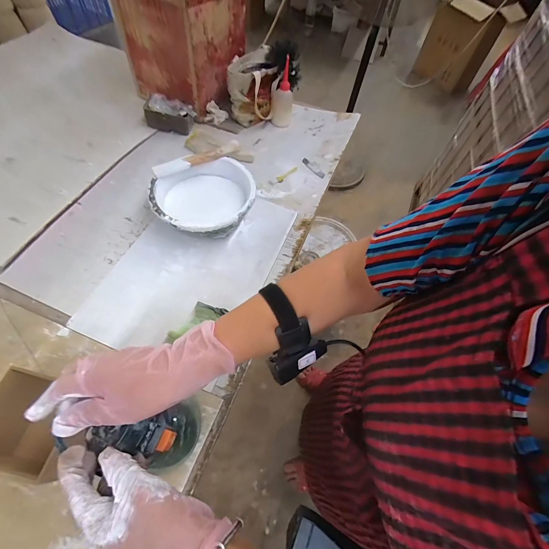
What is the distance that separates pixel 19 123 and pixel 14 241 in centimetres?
43.4

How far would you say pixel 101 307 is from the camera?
0.555m

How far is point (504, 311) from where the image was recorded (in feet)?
0.565

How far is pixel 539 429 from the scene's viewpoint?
163 millimetres

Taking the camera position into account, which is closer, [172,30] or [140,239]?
[140,239]

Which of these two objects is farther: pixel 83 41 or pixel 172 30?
pixel 83 41

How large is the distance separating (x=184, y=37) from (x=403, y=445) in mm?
916

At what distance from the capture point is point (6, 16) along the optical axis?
1.237 m

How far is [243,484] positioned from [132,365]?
3.161 feet

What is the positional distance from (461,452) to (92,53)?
1421mm

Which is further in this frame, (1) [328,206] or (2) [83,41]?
(1) [328,206]

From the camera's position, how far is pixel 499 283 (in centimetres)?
18.4

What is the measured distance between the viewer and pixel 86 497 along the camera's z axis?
24.4 cm

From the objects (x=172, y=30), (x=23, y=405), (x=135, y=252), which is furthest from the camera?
(x=172, y=30)

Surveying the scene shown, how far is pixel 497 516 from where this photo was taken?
140 mm

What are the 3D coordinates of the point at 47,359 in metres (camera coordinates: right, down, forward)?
(-0.393, 0.146, 0.494)

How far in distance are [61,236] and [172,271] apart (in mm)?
265

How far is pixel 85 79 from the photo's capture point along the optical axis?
0.920m

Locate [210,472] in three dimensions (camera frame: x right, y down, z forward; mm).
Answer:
(-219, 680, 983)

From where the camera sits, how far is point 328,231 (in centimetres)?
121.8

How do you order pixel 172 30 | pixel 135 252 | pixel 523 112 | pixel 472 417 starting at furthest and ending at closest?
pixel 523 112 → pixel 172 30 → pixel 135 252 → pixel 472 417

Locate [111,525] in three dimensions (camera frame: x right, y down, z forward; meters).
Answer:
(-0.130, 0.199, 0.227)
